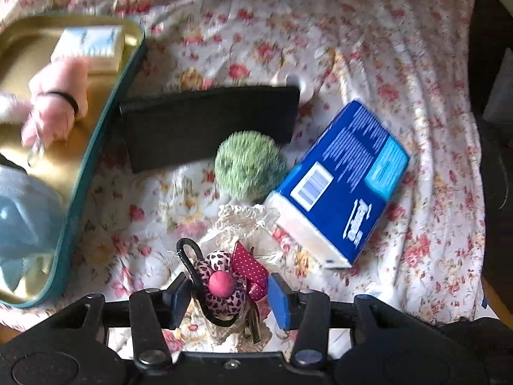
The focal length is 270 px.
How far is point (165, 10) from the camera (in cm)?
25.2
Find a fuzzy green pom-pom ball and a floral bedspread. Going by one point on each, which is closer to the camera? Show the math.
Fuzzy green pom-pom ball: at (250, 167), depth ~ 20.8 cm
Floral bedspread: at (391, 49), depth ~ 37.8 cm
Comparison: 20.8 < 37.8
Answer: fuzzy green pom-pom ball
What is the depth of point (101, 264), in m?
0.192
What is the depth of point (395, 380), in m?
0.045
